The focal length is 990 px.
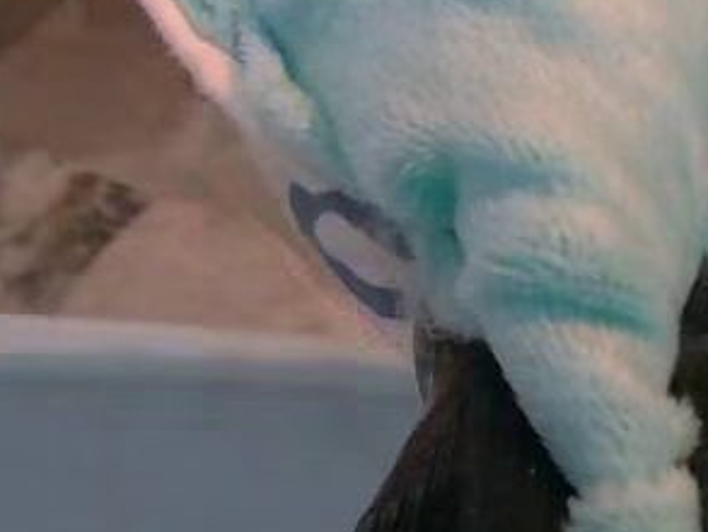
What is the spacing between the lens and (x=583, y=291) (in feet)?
0.206

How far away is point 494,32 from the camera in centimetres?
7.5

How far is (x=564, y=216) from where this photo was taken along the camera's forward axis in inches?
2.53

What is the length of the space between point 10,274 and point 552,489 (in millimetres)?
1156

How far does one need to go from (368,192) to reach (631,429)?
0.031 meters

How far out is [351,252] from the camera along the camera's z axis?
3.60 inches

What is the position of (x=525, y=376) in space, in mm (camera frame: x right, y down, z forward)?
(11, 7, 63)

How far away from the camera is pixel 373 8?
0.278ft

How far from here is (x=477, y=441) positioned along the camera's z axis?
6.3cm

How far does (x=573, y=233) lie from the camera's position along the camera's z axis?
2.50 inches

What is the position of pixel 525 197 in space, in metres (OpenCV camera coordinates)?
(0.012, -0.005, 0.066)

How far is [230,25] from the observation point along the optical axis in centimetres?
10.3

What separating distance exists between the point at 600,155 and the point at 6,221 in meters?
1.209

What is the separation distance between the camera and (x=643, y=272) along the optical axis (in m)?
0.064

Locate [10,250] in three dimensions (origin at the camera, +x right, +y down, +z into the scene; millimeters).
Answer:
(-379, -18, 1177)

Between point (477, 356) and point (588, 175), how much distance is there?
0.015 meters

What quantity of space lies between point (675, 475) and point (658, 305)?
1.2 cm
